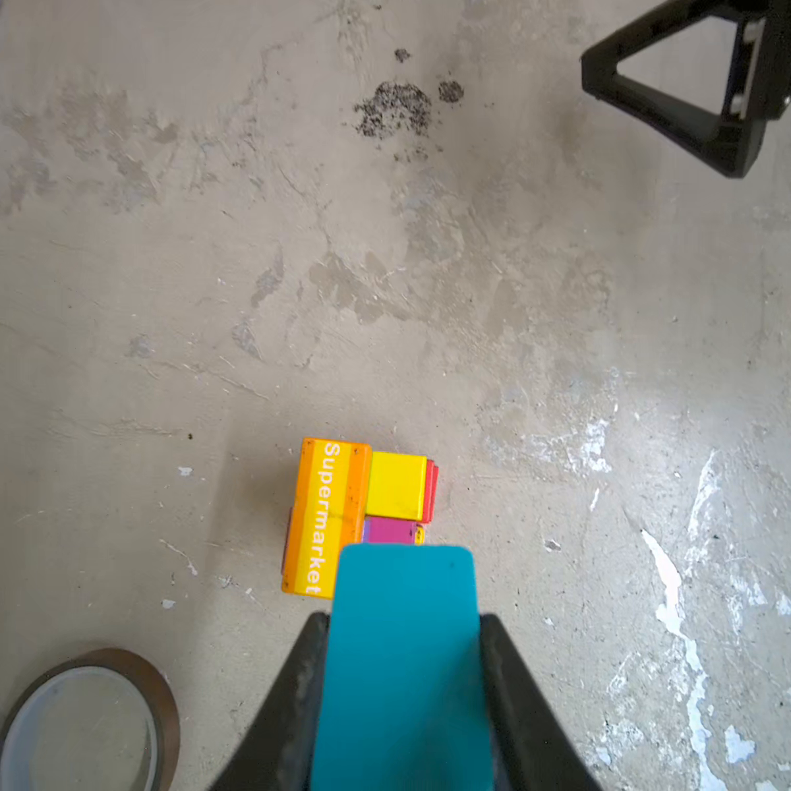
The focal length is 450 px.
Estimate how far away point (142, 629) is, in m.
0.258
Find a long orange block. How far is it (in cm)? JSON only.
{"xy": [326, 516], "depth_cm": 19.7}
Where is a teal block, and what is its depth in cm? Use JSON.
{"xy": [405, 658], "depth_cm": 8.3}
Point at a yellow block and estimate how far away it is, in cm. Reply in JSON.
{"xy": [395, 486], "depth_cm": 21.0}
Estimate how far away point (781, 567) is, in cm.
25.1
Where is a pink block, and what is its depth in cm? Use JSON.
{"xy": [384, 531], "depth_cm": 20.6}
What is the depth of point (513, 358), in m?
0.283
